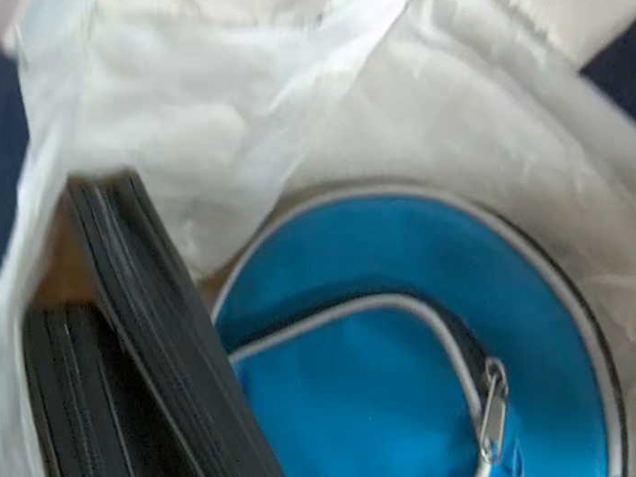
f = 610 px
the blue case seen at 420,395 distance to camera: 25.4 centimeters
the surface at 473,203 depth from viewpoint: 26.8 centimeters
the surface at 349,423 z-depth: 26.8 centimeters
